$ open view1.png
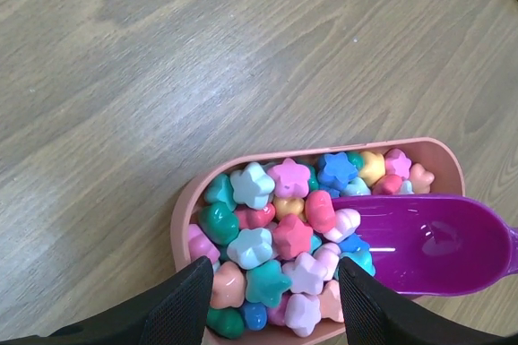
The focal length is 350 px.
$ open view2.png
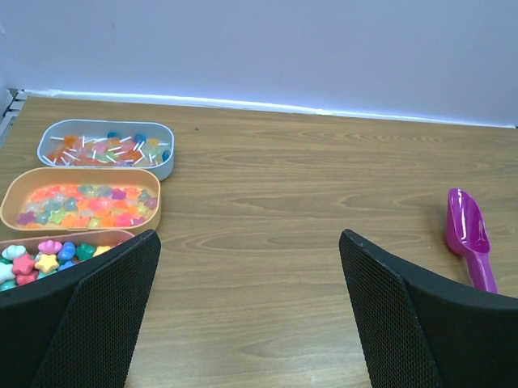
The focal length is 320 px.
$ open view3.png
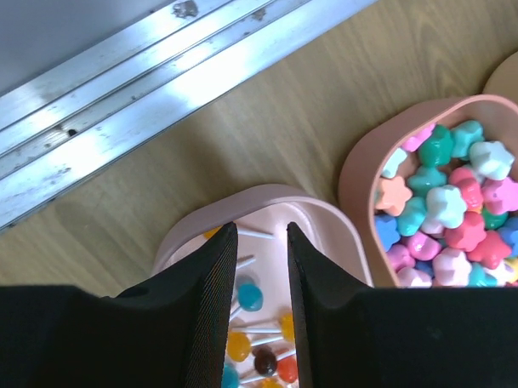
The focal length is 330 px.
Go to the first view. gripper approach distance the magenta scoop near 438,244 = 4 centimeters.
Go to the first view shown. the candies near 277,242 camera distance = 19 centimeters.
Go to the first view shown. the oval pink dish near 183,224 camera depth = 16 centimeters.
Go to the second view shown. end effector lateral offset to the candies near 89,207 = 23 centimeters left.
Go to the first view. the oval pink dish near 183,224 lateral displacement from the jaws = 4 centimeters left.
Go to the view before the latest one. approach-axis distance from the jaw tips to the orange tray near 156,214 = 18 centimeters.
